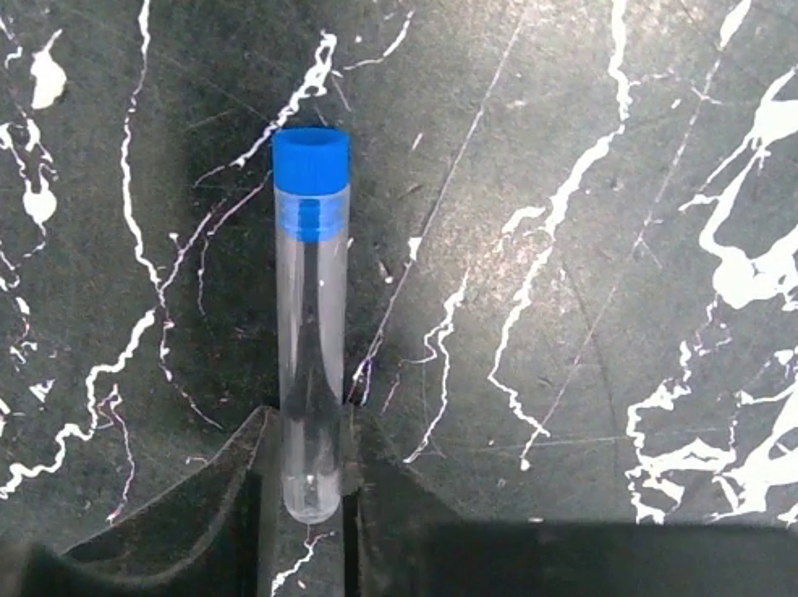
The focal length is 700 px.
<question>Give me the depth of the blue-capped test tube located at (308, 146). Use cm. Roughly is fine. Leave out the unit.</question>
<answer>11</answer>
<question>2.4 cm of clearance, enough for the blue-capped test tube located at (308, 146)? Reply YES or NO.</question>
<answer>YES</answer>
